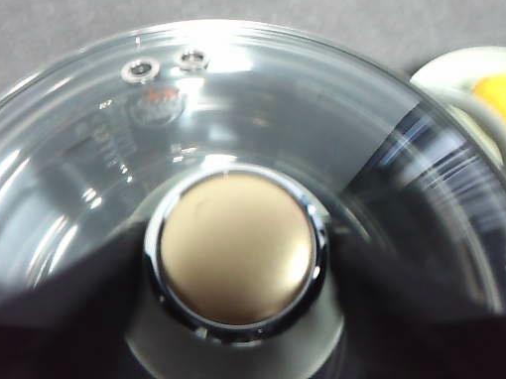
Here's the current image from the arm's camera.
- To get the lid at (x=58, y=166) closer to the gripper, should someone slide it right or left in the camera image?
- right
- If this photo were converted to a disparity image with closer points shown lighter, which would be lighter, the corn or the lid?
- the lid
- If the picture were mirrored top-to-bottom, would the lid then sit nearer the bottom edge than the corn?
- no
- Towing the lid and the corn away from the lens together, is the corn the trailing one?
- no
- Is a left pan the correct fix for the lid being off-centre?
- yes
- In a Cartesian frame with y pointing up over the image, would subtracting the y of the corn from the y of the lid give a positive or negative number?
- negative
